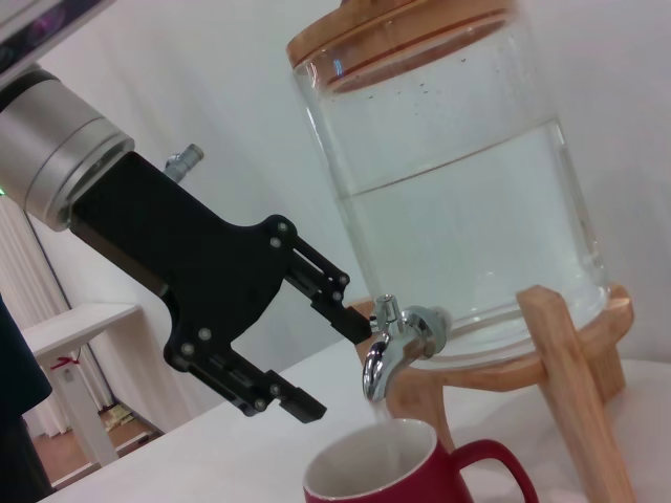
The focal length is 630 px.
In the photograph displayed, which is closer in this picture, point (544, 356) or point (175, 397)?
point (544, 356)

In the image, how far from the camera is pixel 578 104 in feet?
1.715

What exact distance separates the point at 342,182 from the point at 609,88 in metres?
0.239

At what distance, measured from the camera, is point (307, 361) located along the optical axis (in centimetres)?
90.3

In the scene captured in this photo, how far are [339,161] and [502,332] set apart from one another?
0.147 m

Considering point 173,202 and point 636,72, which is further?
point 636,72

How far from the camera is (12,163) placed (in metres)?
0.285

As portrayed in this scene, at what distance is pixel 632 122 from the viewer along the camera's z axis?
490mm

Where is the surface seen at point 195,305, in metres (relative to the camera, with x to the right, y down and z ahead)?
(-0.070, 0.024, 0.303)

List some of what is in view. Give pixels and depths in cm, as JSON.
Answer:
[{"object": "faucet", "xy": [390, 346], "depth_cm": 38.6}, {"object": "red cup", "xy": [404, 478], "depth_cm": 34.2}]

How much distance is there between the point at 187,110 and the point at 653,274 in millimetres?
855

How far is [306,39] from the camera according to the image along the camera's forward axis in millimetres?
366

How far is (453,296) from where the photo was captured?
0.393 metres

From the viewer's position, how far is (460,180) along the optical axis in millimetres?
373

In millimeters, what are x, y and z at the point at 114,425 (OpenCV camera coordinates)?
(-963, 723, 2703)

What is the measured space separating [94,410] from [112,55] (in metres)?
1.172

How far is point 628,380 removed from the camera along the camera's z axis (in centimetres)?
53.8

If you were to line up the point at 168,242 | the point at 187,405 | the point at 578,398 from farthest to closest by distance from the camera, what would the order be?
the point at 187,405, the point at 578,398, the point at 168,242
